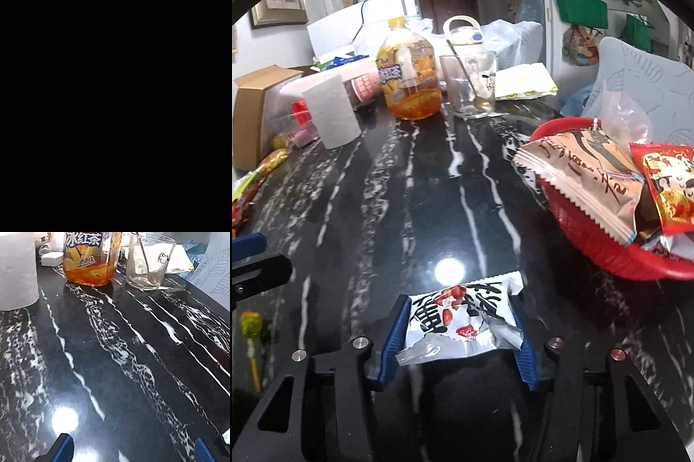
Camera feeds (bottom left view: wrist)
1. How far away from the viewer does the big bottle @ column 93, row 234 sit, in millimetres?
287 millimetres
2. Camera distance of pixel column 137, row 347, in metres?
0.248 metres
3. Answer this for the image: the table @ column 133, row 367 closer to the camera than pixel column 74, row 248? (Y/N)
Y
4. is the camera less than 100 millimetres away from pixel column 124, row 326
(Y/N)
N
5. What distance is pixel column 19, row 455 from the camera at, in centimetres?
13.5 centimetres
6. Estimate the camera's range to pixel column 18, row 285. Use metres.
0.268 metres
